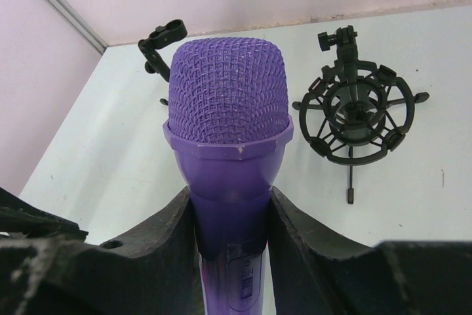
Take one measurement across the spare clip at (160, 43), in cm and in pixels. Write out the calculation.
Physical span ≈ 8.7 cm
Edges: (149, 73), (169, 22)
Apparent span = √((169 - 149)² + (73 - 22)²) = 55 px
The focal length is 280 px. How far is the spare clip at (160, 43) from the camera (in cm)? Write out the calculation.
Distance from the camera = focal length × physical span / apparent span = 280 × 8.7 / 55 = 44.3 cm
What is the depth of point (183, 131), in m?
0.095
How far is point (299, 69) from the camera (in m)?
0.532
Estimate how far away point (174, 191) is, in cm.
51.6
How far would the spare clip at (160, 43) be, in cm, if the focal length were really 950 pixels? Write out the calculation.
Distance from the camera = focal length × physical span / apparent span = 950 × 8.7 / 55 = 150.3 cm
